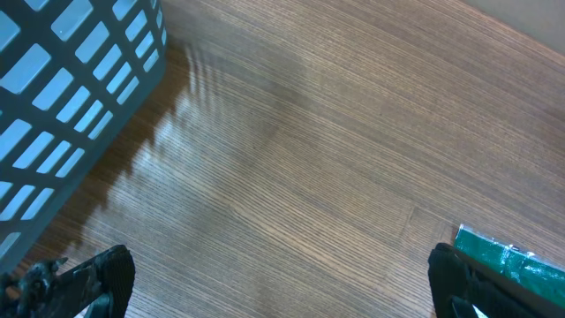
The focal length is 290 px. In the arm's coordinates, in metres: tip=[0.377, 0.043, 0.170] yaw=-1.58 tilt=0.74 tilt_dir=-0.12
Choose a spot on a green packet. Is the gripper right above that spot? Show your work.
Green packet: pixel (513, 261)
Spot straight below the gripper: (261, 248)
Error right in the image ≈ 0.258 m
Error up in the image ≈ -0.012 m
Image right, in the arm's axes = (cos(yaw), sin(yaw)) = (cos(-1.58), sin(-1.58)) = (-0.009, -1.000)
Image up, in the arm's axes = (-sin(yaw), cos(yaw)) = (1.000, -0.009)
Move = error right × image right + error up × image up = 0.258 × (-0.009, -1.000) + (-0.012) × (1.000, -0.009) = (-0.014, -0.258) m
Target = tip + move = (0.377, 0.043) + (-0.014, -0.258) = (0.363, -0.215) m
Distance to move = √((-0.014)² + (-0.258)²) = 0.258 m
Lined up (within 0.02 m)? 0.258 ≥ 0.02, so no
